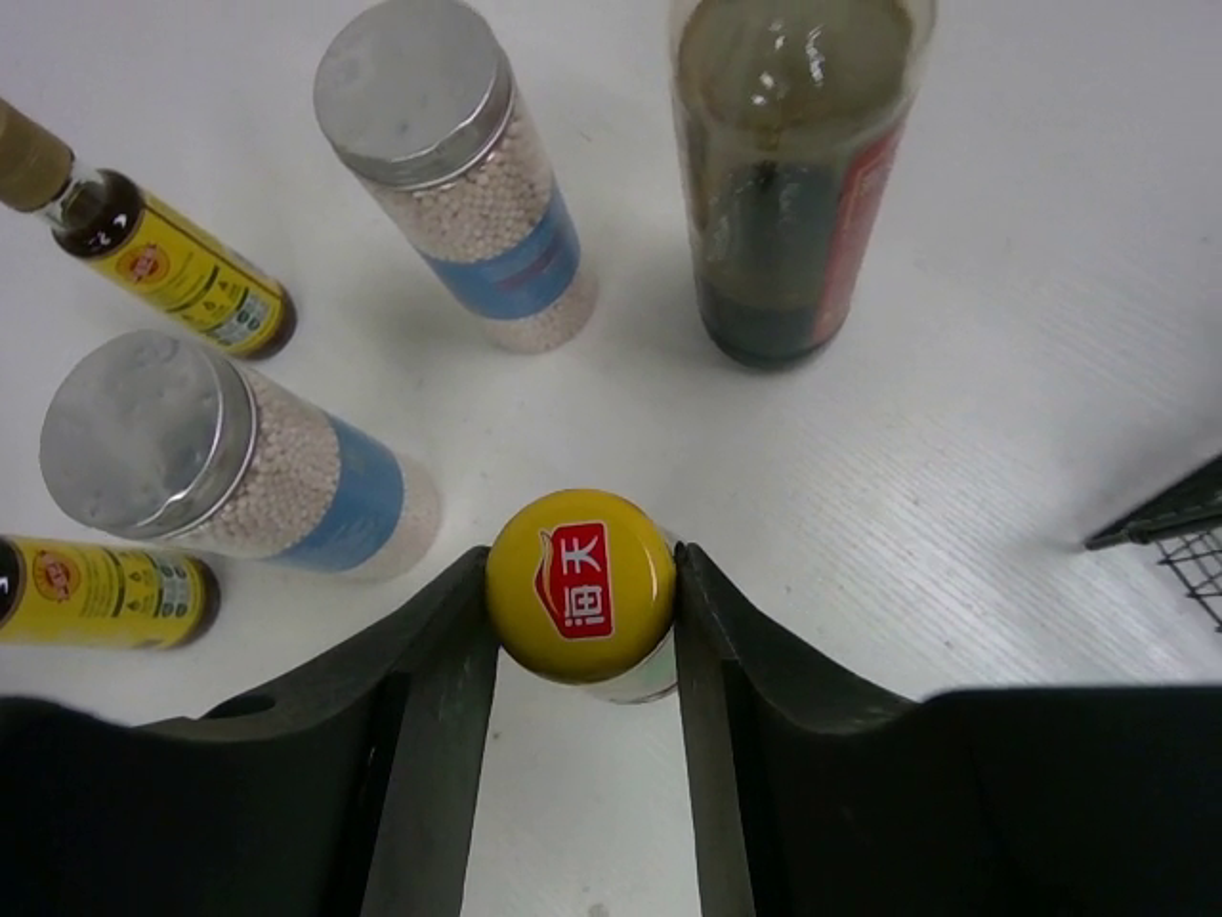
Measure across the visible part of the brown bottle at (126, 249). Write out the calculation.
True span ≈ 3.5 cm
Endpoints: (109, 276), (158, 199)
Apparent span = sqrt((158 - 109)^2 + (276 - 199)^2) = 91 px
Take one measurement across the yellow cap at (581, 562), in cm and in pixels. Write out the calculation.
True span ≈ 3.3 cm
Endpoints: (581, 490), (581, 682)
Apparent span = 682 - 490 = 192 px
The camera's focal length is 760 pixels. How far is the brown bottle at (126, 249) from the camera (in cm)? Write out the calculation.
Depth = focal length * true span / apparent span = 760 * 3.5 / 91 = 29.2 cm
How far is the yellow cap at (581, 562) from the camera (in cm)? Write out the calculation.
Depth = focal length * true span / apparent span = 760 * 3.3 / 192 = 13.1 cm
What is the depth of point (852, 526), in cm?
30.8
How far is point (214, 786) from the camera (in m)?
0.047
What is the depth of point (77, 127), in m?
0.425
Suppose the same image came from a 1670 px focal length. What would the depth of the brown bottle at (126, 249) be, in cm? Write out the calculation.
Depth = focal length * true span / apparent span = 1670 * 3.5 / 91 = 64.2 cm
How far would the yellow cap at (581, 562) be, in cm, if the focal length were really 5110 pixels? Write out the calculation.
Depth = focal length * true span / apparent span = 5110 * 3.3 / 192 = 87.8 cm
